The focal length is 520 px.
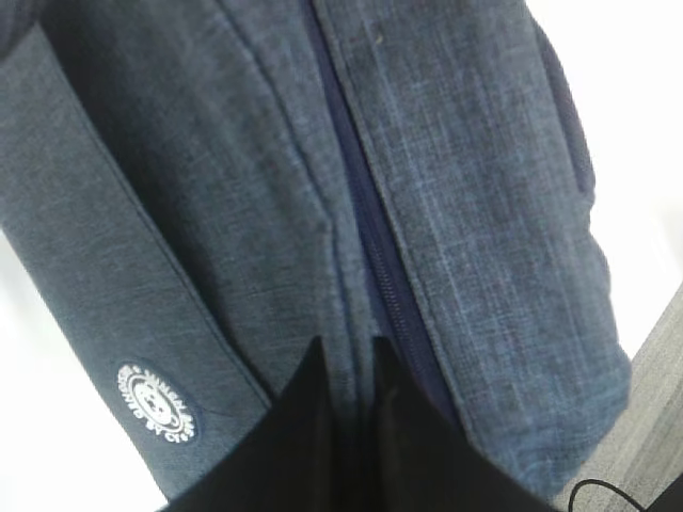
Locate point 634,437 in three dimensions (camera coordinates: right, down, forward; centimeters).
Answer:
(72.6, 49.4, 131.5)

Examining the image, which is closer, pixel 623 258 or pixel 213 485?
pixel 213 485

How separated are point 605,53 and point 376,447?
1.448ft

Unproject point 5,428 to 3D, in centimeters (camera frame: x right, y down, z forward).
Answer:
(-14.2, 8.0, 22.4)

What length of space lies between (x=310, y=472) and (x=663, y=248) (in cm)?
47.1

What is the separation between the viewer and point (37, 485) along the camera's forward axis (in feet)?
0.751

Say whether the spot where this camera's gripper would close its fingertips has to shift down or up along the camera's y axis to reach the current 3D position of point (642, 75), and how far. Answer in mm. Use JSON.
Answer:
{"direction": "up", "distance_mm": 170}

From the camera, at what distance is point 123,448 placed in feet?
0.804

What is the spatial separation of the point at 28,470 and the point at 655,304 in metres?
0.452

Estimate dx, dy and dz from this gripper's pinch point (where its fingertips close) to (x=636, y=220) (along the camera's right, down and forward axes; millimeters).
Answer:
(241, -47, 316)

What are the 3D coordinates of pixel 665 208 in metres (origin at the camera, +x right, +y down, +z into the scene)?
(0.277, -0.026, 0.454)

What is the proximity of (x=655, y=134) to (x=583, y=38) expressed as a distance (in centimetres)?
11.1

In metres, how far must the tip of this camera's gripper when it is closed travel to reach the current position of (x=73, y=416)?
0.175

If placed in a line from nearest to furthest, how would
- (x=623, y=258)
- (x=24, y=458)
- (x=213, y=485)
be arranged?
(x=213, y=485) → (x=24, y=458) → (x=623, y=258)

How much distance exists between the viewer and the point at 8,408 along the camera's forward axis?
22.5 cm

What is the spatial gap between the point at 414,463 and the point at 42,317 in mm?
213

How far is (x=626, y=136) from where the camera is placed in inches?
17.14

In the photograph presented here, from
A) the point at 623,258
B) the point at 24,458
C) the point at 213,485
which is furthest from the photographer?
the point at 623,258

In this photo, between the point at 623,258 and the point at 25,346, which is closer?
the point at 25,346

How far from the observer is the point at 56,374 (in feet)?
0.767

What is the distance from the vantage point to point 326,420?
0.085m

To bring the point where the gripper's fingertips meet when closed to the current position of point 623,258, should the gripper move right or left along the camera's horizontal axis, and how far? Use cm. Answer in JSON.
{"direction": "right", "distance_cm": 22.4}

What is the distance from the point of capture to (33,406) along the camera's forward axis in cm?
22.9

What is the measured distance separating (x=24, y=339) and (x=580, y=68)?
0.410 m

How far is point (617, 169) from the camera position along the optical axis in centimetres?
42.8

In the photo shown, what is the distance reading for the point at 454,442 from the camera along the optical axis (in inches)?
3.10

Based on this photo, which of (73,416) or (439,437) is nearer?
(439,437)
